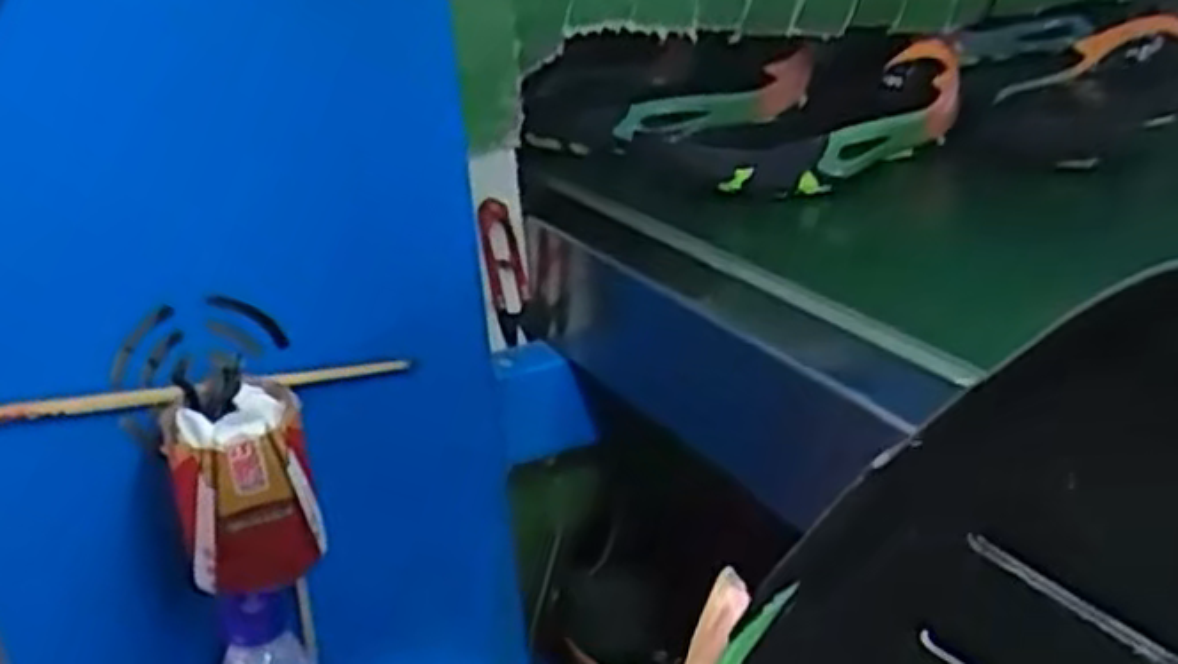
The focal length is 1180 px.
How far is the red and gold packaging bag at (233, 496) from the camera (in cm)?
59.0
